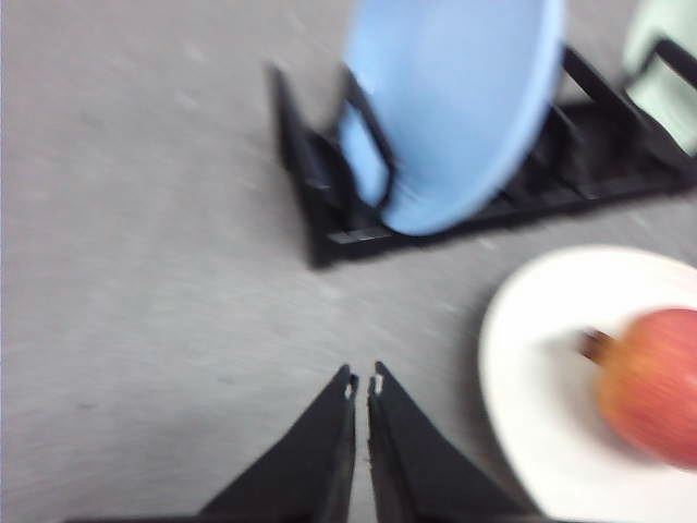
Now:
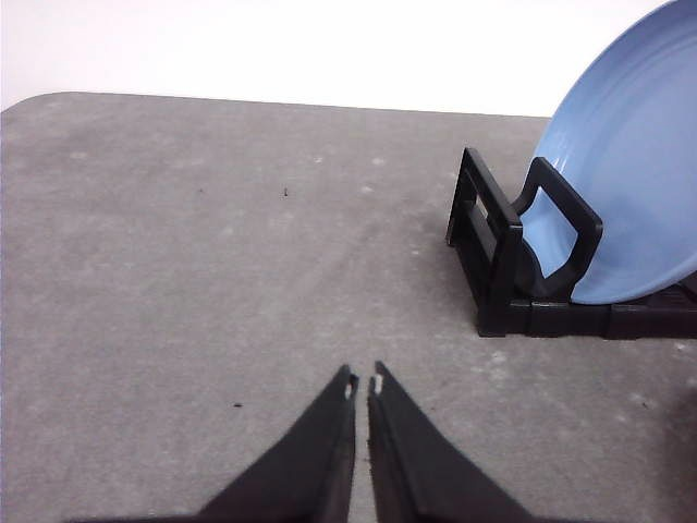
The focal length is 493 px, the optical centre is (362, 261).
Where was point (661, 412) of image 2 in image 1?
[465, 318]
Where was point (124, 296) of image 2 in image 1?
out of view
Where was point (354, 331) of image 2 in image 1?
[193, 297]
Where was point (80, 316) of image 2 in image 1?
out of view
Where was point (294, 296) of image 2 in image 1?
[125, 268]
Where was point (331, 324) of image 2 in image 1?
[169, 293]
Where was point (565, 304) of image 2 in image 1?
[382, 234]
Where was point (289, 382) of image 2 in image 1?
[135, 370]
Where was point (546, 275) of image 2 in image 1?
[369, 200]
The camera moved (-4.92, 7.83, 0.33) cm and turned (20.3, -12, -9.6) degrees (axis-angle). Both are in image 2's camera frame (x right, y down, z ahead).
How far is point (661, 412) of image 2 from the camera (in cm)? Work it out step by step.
Same point in image 1: (465, 318)
Lens distortion: small
With the camera's turn undone = (465, 318) rotated by (-20.3, 12, 9.6) degrees = (571, 554)
Shift in y = 554 − 412 = 142 px
Pixels from centre = 554 − 261 = 293 px
Depth = (focal length × move down − pixels from centre × move ahead) / shift = (493 × 7.83 − 293 × 0.33) / 142 = (3860.19 − 96.69) / 142 = 3763.5 / 142 = 26.5 cm
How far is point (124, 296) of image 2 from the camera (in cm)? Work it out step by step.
Same point in image 1: out of view, so can't triangulate
Depth ≈ 31.9 cm
